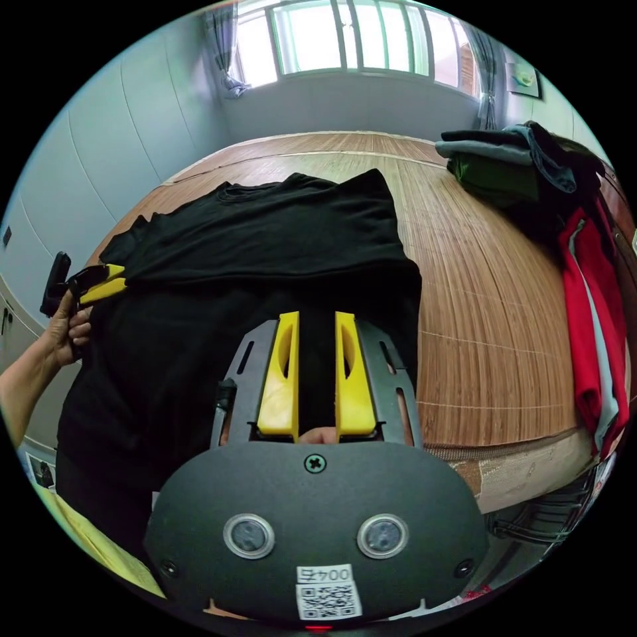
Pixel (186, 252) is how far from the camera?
Roughly 42.3cm.
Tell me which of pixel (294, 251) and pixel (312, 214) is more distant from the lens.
Pixel (312, 214).
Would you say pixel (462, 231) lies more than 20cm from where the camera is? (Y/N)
Y.
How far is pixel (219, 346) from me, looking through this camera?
Roughly 27.9cm.
